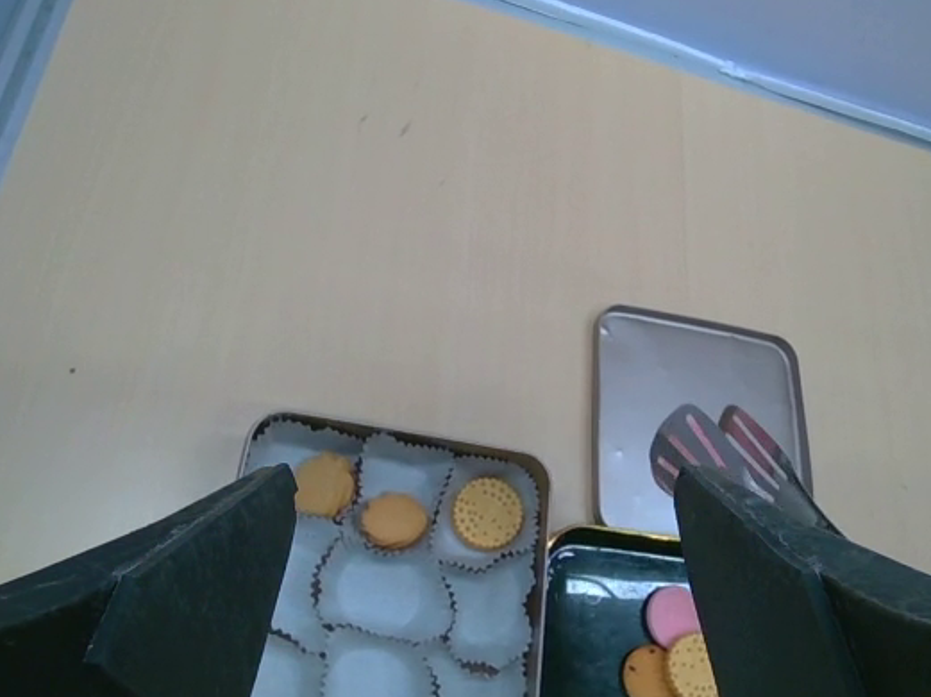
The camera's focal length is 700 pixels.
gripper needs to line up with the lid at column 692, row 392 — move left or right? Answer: right
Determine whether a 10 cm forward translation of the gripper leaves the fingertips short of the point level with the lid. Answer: yes
